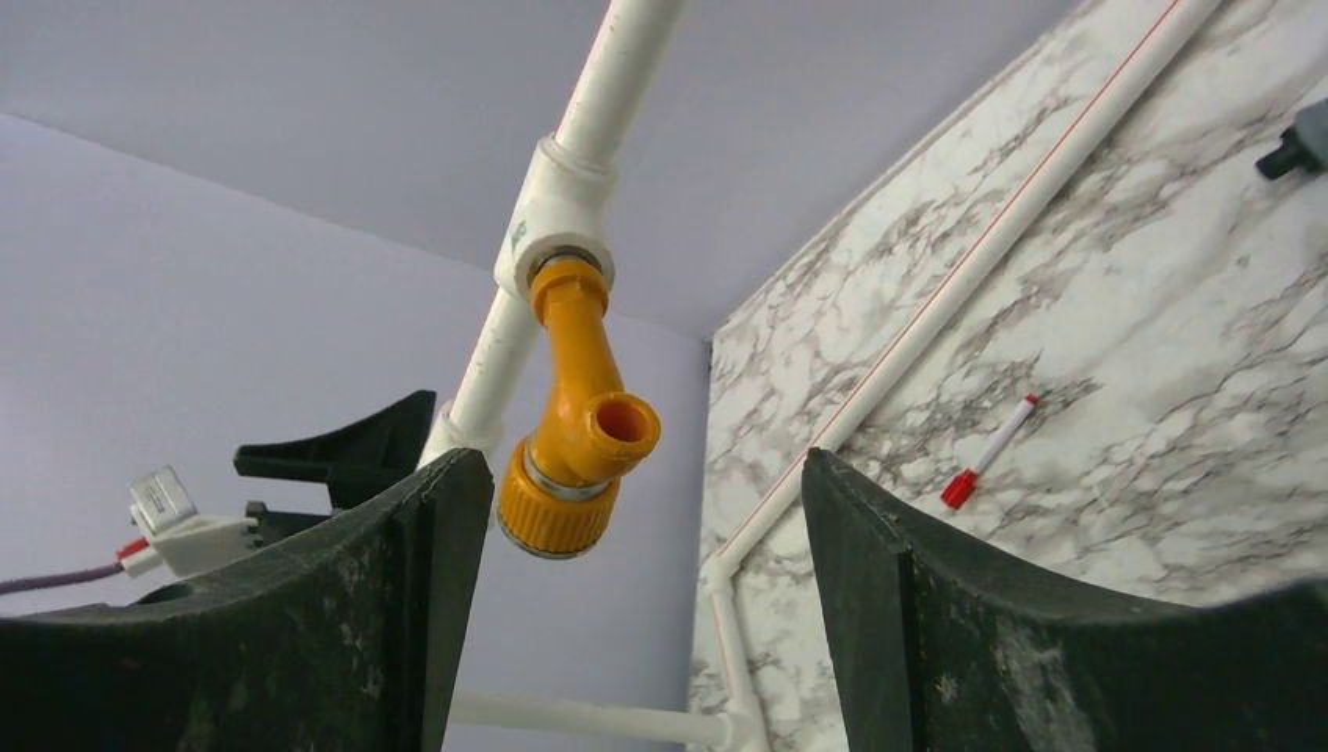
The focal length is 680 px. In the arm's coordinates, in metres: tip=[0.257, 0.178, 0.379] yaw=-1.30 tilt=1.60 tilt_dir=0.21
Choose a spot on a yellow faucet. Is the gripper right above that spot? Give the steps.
Yellow faucet: pixel (597, 434)
Where the gripper would land: right of the image
Offset right in the image ≈ -0.021 m
Offset up in the image ≈ 0.022 m
Image right, in the arm's axes = (cos(yaw), sin(yaw)) = (cos(-1.30), sin(-1.30)) = (0.267, -0.964)
Image up, in the arm's axes = (-sin(yaw), cos(yaw)) = (0.964, 0.267)
Move = offset right × image right + offset up × image up = -0.021 × (0.267, -0.964) + 0.022 × (0.964, 0.267) = (0.016, 0.026) m
Goal = tip + move = (0.257, 0.178) + (0.016, 0.026) = (0.273, 0.204) m
Distance to move = √(0.016² + 0.026²) = 0.031 m
Lined up (within 0.02 m)? 0.031 ≥ 0.02, so no
